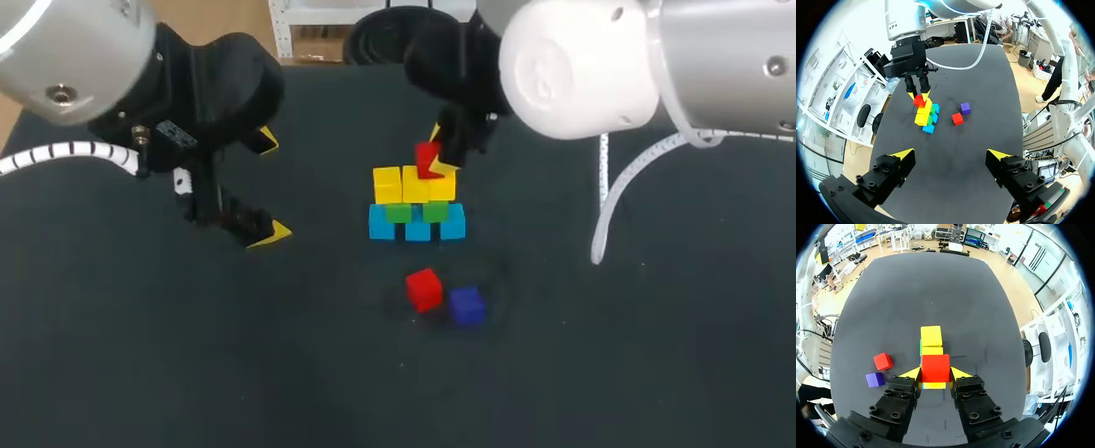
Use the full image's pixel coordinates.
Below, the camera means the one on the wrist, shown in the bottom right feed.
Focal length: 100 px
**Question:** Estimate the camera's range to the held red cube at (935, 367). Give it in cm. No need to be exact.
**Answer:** 10

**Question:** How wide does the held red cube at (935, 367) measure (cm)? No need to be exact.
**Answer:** 3

